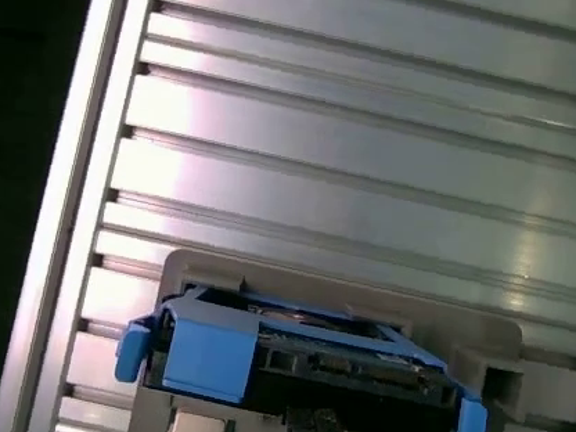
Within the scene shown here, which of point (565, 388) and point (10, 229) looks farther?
point (10, 229)

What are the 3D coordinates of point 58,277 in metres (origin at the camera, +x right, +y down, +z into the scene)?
(-0.140, 0.038, 0.332)

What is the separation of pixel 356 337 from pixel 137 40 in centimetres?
22.4

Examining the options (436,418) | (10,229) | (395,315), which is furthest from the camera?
(10,229)

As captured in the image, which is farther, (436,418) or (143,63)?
(143,63)

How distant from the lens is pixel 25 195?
1.117 m

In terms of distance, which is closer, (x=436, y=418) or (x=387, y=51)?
(x=436, y=418)

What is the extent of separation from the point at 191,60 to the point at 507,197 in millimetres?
210

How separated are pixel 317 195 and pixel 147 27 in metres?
0.146

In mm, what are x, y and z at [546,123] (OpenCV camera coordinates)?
(159, -57, 338)

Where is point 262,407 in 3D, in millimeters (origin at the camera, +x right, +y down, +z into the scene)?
(-8, 61, 173)

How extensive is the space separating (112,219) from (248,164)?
0.088 metres

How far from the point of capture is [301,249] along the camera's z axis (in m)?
0.330

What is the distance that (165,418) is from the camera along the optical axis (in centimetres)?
31.5

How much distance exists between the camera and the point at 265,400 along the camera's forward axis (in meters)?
0.173

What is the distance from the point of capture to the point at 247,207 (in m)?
0.330

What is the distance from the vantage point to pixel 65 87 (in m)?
1.127

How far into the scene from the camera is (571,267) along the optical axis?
0.335 m

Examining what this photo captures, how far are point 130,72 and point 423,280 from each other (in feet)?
0.712

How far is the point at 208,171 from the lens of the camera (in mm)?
330

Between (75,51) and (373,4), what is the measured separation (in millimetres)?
963

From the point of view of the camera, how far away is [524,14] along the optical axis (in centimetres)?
33.7

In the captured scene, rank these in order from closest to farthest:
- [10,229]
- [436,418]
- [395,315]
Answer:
[436,418] → [395,315] → [10,229]
